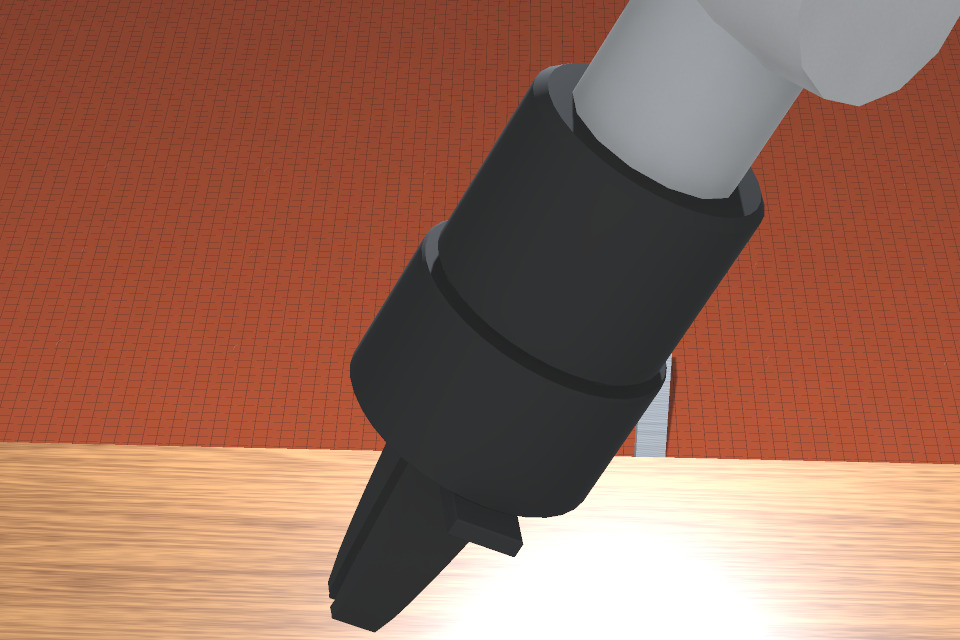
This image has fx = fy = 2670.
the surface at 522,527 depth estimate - 1.47 metres
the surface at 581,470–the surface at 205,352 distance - 2.31 metres
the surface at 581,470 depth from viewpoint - 0.76 metres
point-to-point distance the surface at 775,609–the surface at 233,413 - 1.58 metres
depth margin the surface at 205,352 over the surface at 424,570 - 2.24 metres
